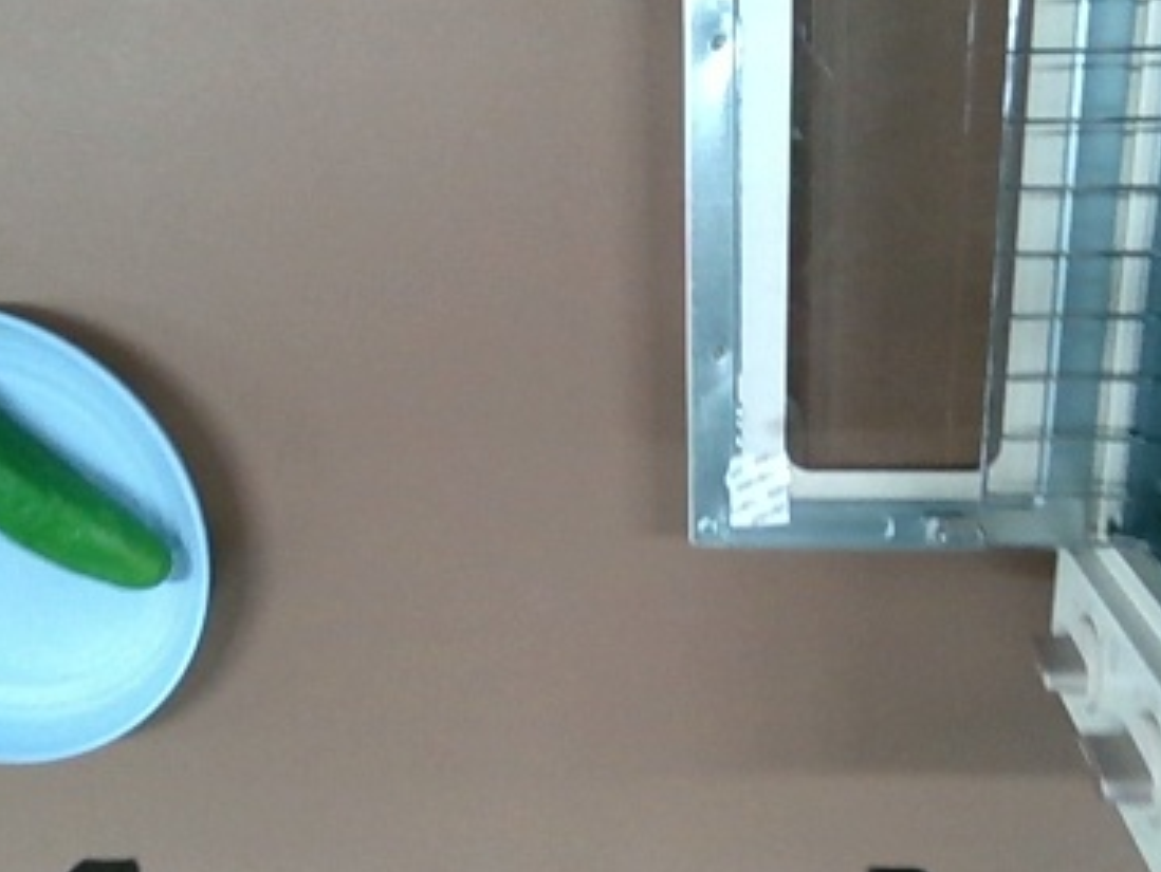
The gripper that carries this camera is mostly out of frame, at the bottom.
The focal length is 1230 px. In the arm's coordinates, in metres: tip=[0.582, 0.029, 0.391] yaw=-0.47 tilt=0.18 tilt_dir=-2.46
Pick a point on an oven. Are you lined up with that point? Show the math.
Oven: at (1149, 191)
Spot straight below the gripper: (650, 309)
Gap right in the picture ≈ 0.189 m
Gap up in the picture ≈ 0.051 m
Picture right, in the arm's axes = (cos(yaw), sin(yaw)) = (cos(-0.47), sin(-0.47)) = (0.892, -0.453)
Picture up, in the arm's axes = (-sin(yaw), cos(yaw)) = (0.453, 0.892)
Move = gap right × picture right + gap up × picture up = 0.189 × (0.892, -0.453) + 0.051 × (0.453, 0.892) = (0.192, -0.040) m
New position = tip + move = (0.582, 0.029) + (0.192, -0.040) = (0.774, -0.011) m
Length of the move = √(0.192² + (-0.040)²) = 0.196 m
Lined up (within 0.02 m)? 0.196 ≥ 0.02, so no
